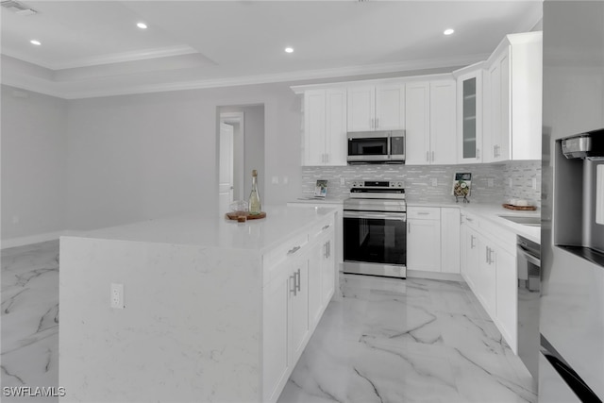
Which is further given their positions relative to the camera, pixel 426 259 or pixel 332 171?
pixel 332 171

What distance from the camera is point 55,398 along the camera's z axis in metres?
1.71

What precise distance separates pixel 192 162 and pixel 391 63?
3.37 m

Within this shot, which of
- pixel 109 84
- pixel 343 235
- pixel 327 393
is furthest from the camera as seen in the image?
pixel 109 84

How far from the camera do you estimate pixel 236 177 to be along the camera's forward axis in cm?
668

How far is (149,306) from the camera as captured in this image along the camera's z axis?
4.64 ft

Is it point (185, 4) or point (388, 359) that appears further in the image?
point (185, 4)

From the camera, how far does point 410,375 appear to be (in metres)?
1.91

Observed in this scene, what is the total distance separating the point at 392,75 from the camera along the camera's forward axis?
4.28m

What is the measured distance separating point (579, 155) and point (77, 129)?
720 centimetres

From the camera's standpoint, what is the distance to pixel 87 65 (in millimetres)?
4891

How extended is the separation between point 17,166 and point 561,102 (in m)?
6.92

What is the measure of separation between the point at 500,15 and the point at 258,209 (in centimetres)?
290

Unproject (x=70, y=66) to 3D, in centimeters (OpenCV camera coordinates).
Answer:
(-361, -210, 498)

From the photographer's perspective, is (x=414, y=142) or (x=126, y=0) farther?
(x=414, y=142)

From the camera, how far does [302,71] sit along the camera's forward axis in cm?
453

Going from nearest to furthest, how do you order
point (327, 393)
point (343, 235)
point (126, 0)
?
point (327, 393)
point (126, 0)
point (343, 235)

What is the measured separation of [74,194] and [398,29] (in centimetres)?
615

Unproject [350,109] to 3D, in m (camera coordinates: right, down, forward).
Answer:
(0.63, -1.19, 4.12)

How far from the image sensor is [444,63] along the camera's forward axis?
4.06m

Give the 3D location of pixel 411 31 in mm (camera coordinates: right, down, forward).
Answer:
(1132, -1764, 3320)

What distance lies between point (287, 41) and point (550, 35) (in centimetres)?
312

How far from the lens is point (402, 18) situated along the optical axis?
3.06 meters
